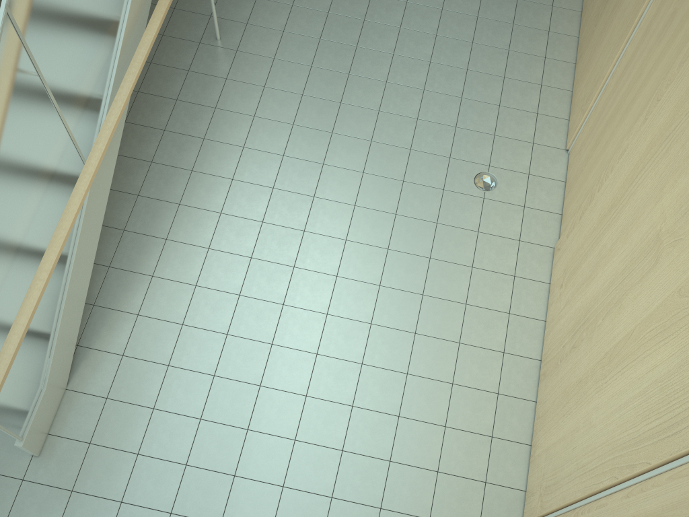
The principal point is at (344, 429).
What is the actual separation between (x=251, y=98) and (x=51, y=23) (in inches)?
78.7

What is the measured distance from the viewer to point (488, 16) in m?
5.10

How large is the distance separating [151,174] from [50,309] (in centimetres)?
157

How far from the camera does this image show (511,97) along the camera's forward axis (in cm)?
482

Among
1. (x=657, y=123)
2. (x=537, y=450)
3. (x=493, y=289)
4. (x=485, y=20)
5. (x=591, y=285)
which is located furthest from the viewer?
(x=485, y=20)

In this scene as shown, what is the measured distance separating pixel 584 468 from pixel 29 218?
10.6 feet

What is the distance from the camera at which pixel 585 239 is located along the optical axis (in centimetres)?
368

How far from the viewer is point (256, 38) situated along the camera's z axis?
4.88 m

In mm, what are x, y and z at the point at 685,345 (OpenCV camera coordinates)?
(1327, -327, 2225)

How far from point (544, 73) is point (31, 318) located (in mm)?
4588

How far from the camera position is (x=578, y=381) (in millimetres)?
3264

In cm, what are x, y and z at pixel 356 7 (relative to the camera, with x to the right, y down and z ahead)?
(10, -373, 505)

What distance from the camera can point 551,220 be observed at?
175 inches

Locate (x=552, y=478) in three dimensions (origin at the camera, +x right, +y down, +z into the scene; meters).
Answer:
(1.21, 0.28, 3.34)

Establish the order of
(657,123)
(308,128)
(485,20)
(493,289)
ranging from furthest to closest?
(485,20) → (308,128) → (493,289) → (657,123)

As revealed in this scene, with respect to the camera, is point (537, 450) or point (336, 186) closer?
point (537, 450)

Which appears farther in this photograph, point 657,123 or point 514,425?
point 514,425

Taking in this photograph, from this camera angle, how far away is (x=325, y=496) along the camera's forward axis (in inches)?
145

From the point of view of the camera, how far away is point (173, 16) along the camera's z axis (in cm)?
491

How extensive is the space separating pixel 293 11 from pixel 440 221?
2452mm

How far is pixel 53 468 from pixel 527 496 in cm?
306

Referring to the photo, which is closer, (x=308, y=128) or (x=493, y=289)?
(x=493, y=289)

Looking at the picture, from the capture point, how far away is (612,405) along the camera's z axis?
9.02 feet
